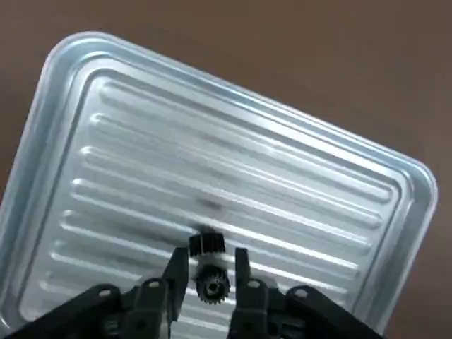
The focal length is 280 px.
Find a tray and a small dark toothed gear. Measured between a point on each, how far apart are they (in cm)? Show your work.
Tray: pixel (233, 127), depth: about 17.0 cm
Small dark toothed gear: pixel (210, 287), depth: about 17.2 cm
Difference in the image plane: about 10.1 cm
Depth difference = 17.2 - 17.0 = 0.2 cm
Total distance = sqrt(difference in the image plane^2 + depth difference^2) = sqrt(10.1^2 + 0.2^2) = 10.1 cm
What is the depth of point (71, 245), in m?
0.165
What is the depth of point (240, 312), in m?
0.084
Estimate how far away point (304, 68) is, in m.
0.174
